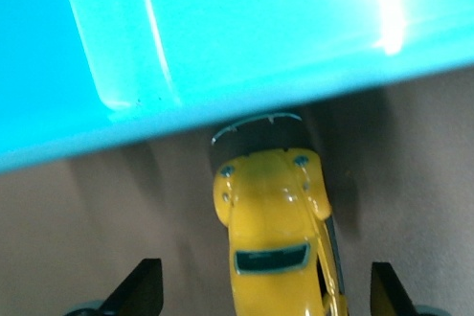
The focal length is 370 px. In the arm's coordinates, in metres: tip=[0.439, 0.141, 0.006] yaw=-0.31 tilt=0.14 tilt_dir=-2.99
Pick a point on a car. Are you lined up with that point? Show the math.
Car: at (279, 273)
Where the gripper would land: (266, 284)
Offset right in the picture ≈ 0.009 m
Offset up in the picture ≈ 0.014 m
Picture right, in the arm's axes = (cos(yaw), sin(yaw)) = (cos(-0.31), sin(-0.31)) = (0.952, -0.305)
Picture up, in the arm's axes = (-sin(yaw), cos(yaw)) = (0.305, 0.952)
Move = offset right × picture right + offset up × picture up = 0.009 × (0.952, -0.305) + 0.014 × (0.305, 0.952) = (0.013, 0.011) m
Target = tip + move = (0.439, 0.141) + (0.013, 0.011) = (0.452, 0.152) m
Length of the move = √(0.013² + 0.011²) = 0.017 m
Lined up (within 0.02 m)? 0.017 < 0.02, so yes
